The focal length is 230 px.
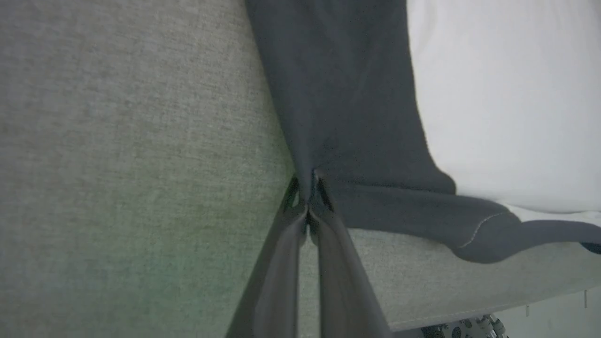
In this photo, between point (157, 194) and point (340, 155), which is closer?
point (157, 194)

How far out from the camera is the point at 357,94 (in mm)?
135

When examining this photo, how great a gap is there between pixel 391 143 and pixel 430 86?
0.054 meters

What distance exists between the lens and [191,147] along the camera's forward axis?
11.2 cm

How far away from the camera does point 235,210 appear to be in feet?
0.394

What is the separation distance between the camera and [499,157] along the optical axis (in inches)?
6.78

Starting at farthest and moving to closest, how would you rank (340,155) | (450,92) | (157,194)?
(450,92) > (340,155) > (157,194)

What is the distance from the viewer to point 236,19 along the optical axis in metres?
0.116

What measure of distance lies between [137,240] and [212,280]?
0.135ft

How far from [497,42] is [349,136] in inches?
5.85

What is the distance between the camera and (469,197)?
0.166 m

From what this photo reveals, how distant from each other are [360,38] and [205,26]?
0.085 metres

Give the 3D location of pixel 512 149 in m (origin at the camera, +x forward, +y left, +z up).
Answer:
(0.176, -0.169, 0.009)

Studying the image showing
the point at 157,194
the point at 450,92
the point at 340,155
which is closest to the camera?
the point at 157,194

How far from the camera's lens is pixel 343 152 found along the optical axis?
134 mm

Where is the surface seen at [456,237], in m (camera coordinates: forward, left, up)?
(0.163, -0.114, -0.056)

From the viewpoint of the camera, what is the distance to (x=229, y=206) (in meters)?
0.119

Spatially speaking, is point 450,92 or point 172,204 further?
point 450,92

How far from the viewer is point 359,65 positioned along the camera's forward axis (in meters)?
0.134

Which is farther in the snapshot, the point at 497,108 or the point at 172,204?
the point at 497,108

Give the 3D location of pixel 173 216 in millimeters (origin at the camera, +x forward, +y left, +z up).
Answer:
(112, 61, -27)

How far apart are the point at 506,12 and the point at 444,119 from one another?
105 mm

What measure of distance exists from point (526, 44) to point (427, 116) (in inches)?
4.81
